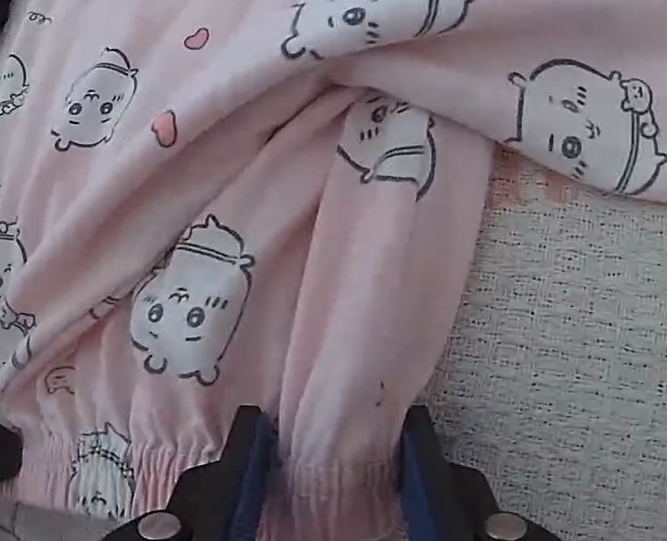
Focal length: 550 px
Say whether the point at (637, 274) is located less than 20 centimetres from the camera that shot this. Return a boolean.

true

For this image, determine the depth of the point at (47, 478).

15.6 centimetres

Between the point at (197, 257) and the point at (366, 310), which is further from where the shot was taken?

the point at (197, 257)

